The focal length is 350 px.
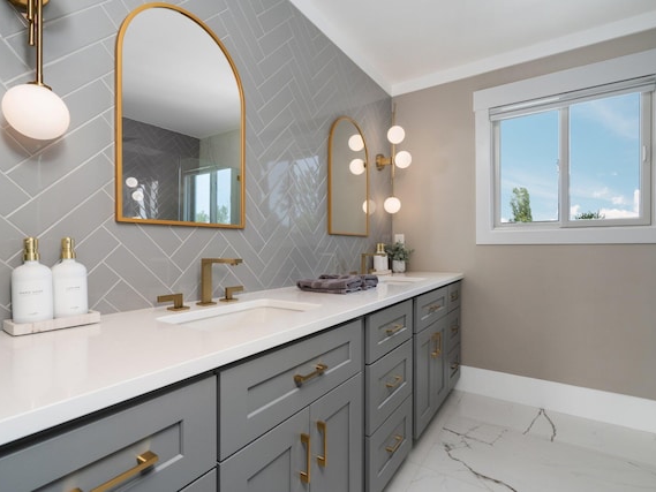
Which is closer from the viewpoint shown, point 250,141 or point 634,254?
point 250,141

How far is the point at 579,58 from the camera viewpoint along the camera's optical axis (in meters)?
2.28

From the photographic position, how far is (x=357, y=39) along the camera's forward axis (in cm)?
233

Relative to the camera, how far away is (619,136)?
2.22m

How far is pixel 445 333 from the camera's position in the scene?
7.26 ft

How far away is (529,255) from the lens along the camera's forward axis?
7.96 feet

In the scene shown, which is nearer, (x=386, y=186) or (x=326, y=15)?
(x=326, y=15)

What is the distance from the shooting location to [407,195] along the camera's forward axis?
2.91m

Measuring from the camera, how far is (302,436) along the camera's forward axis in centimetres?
94

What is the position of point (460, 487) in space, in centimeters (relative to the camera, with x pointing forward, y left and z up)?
(157, -60, -109)

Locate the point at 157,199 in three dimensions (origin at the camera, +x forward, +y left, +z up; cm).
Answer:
(121, 59, 16)

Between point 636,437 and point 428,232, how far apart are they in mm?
1749

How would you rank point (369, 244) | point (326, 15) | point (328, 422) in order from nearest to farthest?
point (328, 422)
point (326, 15)
point (369, 244)

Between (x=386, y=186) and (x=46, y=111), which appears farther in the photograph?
(x=386, y=186)

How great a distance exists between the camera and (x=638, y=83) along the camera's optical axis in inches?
83.0

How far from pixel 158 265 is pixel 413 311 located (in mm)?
1139

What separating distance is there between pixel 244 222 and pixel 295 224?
373 mm

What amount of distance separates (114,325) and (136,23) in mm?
974

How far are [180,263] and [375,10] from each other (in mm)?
1823

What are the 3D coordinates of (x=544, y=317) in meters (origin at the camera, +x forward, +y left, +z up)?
(2.37, -1.47, -0.49)

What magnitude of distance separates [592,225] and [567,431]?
129 cm

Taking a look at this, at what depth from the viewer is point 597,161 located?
2298 millimetres

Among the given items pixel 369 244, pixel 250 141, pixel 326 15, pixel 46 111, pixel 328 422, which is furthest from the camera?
pixel 369 244
